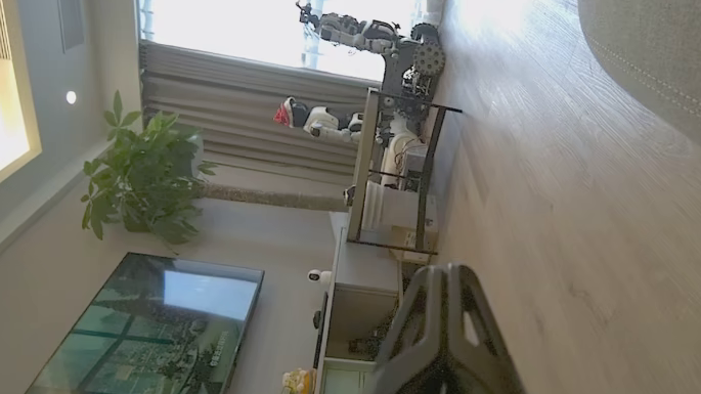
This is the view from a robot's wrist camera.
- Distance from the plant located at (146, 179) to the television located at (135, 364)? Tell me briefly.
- Around 1.23 meters.
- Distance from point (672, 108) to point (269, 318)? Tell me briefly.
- Around 2.55 meters.
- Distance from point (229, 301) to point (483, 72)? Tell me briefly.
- Around 1.70 meters.
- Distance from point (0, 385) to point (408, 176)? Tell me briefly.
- Around 2.07 meters.
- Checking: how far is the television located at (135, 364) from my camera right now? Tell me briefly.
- 2.40 meters or so.
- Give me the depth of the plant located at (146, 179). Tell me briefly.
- It's 3.27 meters away.
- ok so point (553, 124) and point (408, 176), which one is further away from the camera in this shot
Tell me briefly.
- Point (408, 176) sits farther back.
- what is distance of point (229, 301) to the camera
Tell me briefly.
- 2.73 meters or so.
